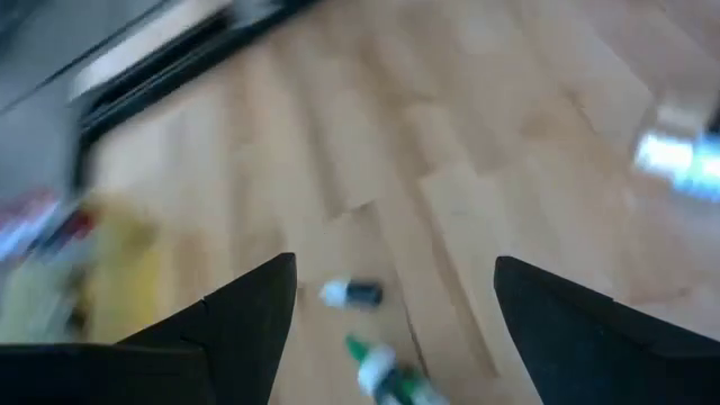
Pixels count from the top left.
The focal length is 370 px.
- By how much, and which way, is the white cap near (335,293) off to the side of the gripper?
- Left by 3.2 centimetres
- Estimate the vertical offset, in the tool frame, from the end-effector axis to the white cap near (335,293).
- Down by 10.2 centimetres
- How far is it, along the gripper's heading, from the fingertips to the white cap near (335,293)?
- 14.2 centimetres
